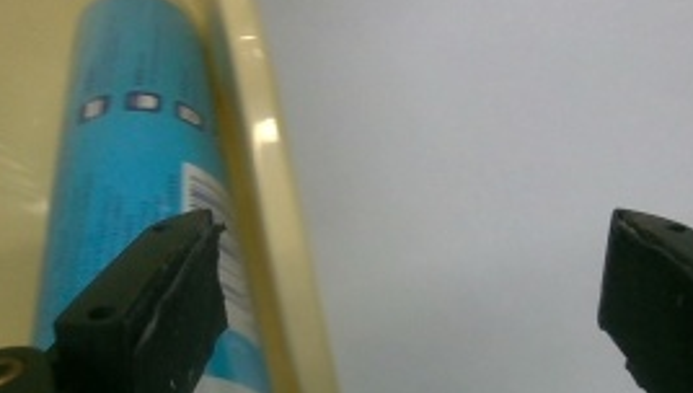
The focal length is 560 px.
Question: Check if pixel column 86, row 386 is closer to camera than pixel column 86, row 3.
Answer: yes

Question: Report the depth value at pixel column 453, row 122. In inches, please.
Answer: 13.0

Question: Estimate the distance that separates pixel column 544, row 58 and pixel column 86, row 386. In inches, please.
Answer: 13.1

Question: I need the actual distance from pixel column 479, row 368 to pixel column 474, row 151, not the on-screen one. In inches, please.
Answer: 5.0

Question: What's the distance from my viewpoint to pixel column 474, row 151, in inches?
Answer: 13.0

Question: Tell me how far into the scene pixel column 567, row 301 sits, measured from the camera. In inches, please.
Answer: 13.2

Question: Please report the distance between the lens and pixel column 479, row 368. In inches, please.
Answer: 12.6

Question: Measure the straight-line distance from pixel column 86, row 3 to pixel column 453, row 122. In inches, please.
Answer: 8.2

